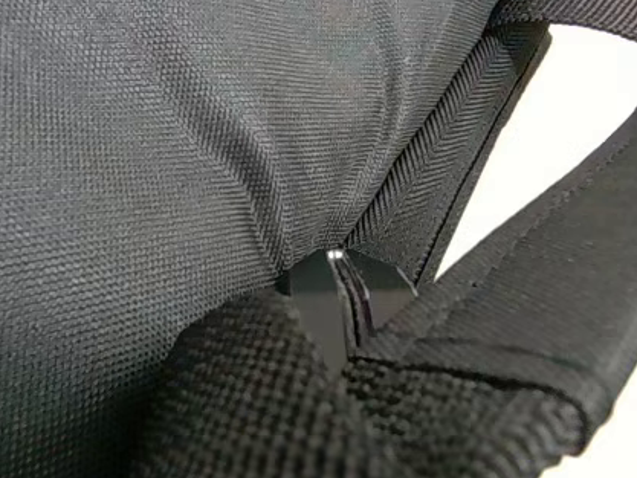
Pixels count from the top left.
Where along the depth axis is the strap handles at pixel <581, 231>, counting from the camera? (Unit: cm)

8.1

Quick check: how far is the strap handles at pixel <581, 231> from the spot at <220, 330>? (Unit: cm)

4.9

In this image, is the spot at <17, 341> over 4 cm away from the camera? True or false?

true

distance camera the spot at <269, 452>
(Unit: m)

0.065

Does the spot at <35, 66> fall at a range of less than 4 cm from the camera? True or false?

false

